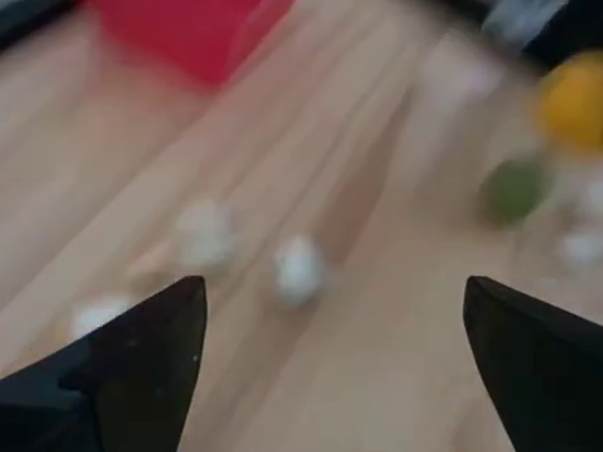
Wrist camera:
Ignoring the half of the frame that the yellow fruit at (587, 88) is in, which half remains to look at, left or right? left
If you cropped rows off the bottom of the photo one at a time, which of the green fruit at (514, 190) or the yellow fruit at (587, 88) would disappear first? the green fruit
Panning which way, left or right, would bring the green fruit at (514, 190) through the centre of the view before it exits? right
